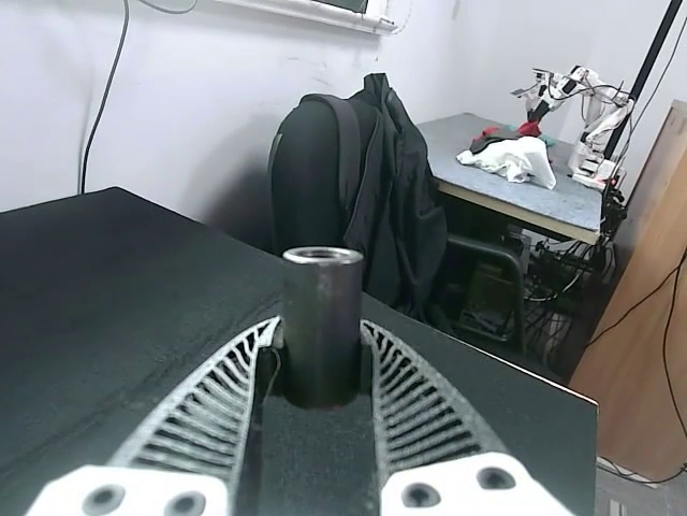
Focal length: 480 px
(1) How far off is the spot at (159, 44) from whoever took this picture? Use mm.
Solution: About 622 millimeters.
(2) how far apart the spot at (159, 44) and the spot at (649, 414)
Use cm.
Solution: About 120.0 centimeters apart.
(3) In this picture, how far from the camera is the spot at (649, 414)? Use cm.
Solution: About 109.0 centimeters.
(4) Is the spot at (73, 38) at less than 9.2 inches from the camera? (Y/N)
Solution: N.
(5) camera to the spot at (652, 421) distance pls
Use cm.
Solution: I'd say 109.3 centimeters.
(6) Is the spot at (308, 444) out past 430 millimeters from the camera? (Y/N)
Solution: N.
